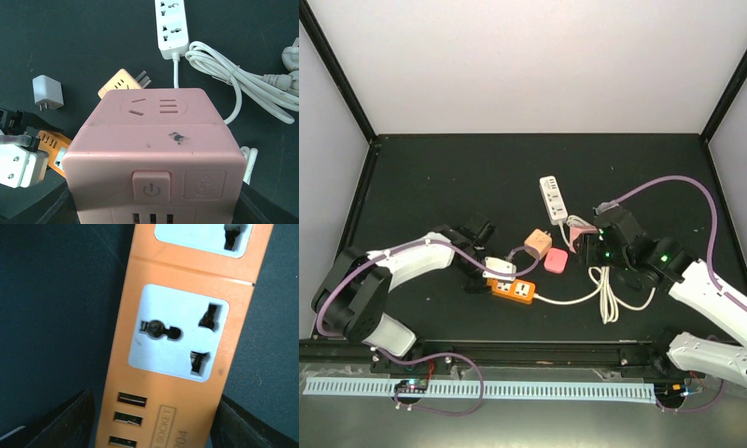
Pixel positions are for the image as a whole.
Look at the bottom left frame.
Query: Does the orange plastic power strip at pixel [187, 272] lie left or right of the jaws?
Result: right
